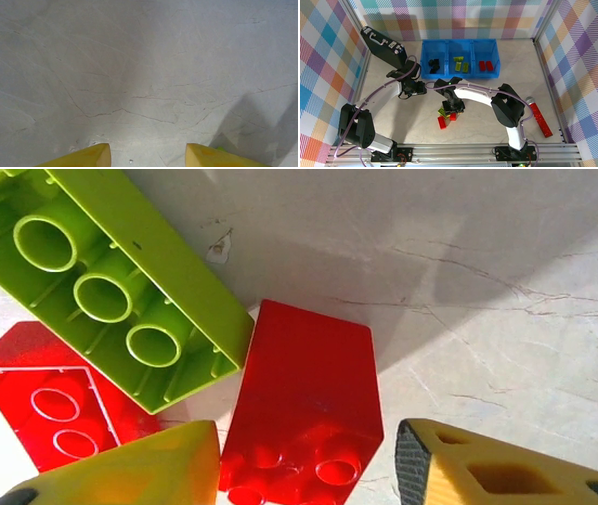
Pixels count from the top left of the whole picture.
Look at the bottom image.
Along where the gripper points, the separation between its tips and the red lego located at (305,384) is 0.5 cm.
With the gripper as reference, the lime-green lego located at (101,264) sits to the left.
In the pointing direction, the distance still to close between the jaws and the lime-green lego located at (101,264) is 1.6 cm.
